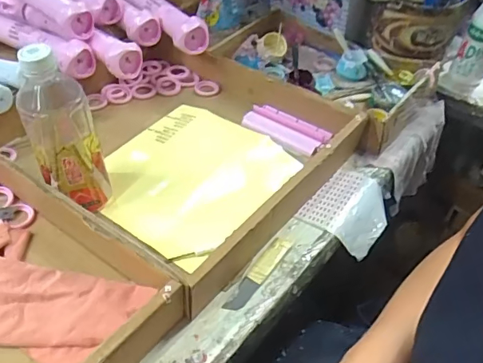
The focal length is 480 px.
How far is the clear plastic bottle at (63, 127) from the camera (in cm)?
49.3
